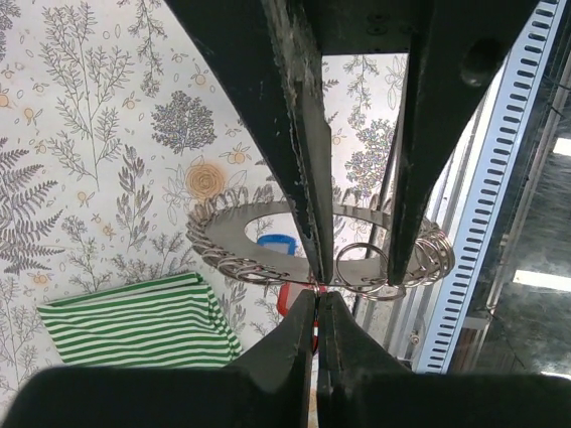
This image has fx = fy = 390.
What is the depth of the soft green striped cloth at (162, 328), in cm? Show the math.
True size ≈ 19.1 cm
Edge pixels: (58, 350), (222, 316)
Size in the image = √((222 - 58)² + (350 - 316)²) = 167 px
Distance from the camera = focal length × true size / size in the image = 390 × 19.1 / 167 = 44.6 cm
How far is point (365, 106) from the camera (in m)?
0.388
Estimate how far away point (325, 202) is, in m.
0.124
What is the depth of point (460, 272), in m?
0.446
